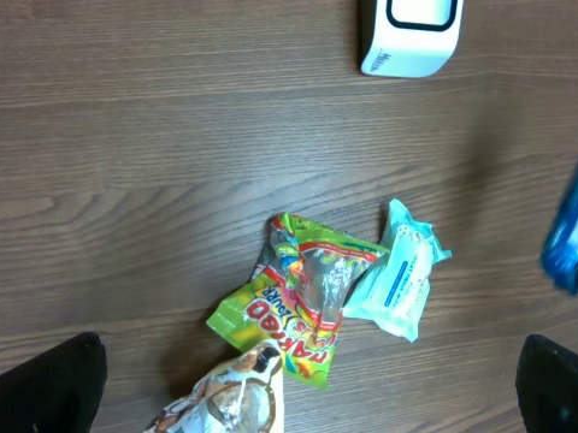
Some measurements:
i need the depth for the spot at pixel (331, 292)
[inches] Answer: 14.2
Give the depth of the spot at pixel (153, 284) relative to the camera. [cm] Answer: 39.0
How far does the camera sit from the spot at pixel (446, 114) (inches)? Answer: 17.5
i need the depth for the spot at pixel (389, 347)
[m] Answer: 0.423
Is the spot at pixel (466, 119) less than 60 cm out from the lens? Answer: Yes.
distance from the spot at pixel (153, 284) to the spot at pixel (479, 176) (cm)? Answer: 38.0
